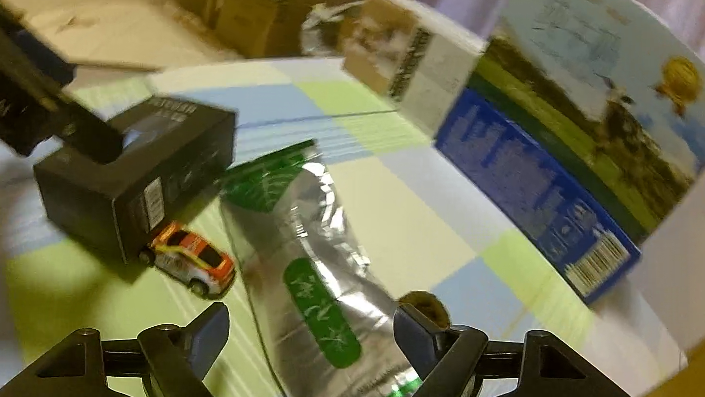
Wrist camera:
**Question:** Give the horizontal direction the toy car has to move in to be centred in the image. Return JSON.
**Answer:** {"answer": "right"}

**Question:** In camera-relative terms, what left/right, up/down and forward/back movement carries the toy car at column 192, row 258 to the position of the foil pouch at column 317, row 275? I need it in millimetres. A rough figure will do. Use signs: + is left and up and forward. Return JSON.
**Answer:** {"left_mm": -70, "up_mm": -7, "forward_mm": -10}

